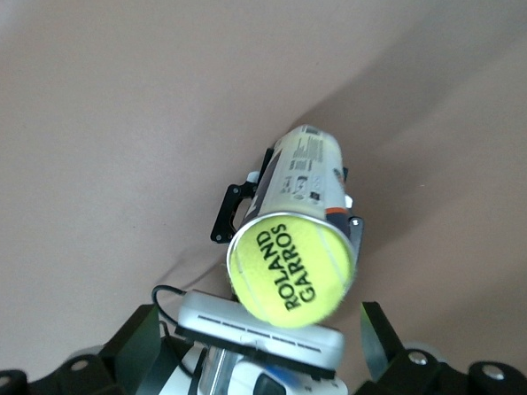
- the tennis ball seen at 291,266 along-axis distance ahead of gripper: 1.1 in
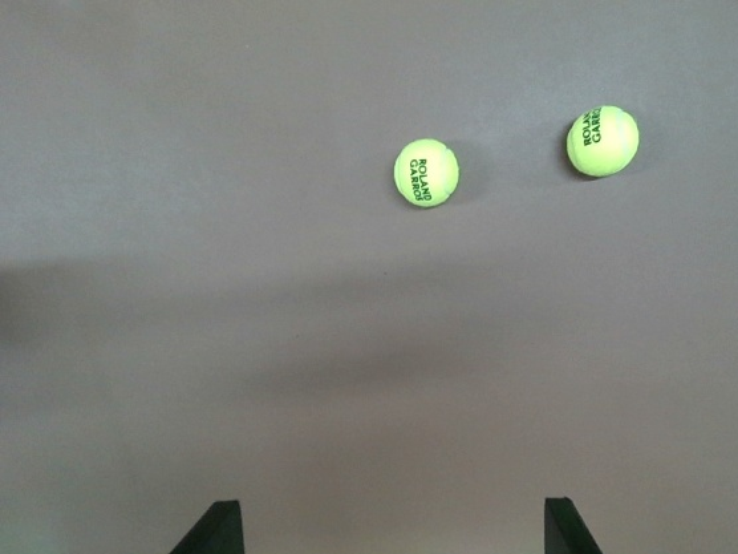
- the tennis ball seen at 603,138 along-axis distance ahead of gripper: 13.7 in
